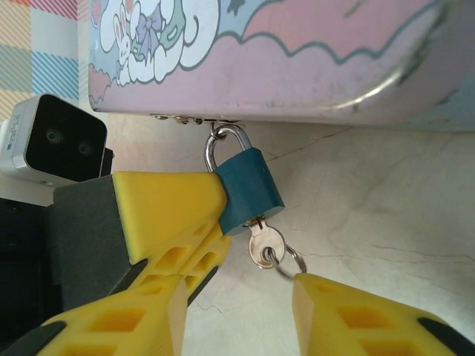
Which vertical direction in image space increases the gripper's clearance from the padlock at (246, 178)? Format: JSON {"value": "down"}
if the gripper shifts left, is it moving away from the thin key at (266, 236)? Format: JSON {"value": true}
Tell me the move, in the camera's own directions (left/right, up/down, forward/back), that brings the padlock at (246, 178) to where the thin key at (266, 236) is. Report lengths in inches. Round it. Count right and up and forward as positive. Format: JSON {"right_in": 0, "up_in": -1, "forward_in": 0}
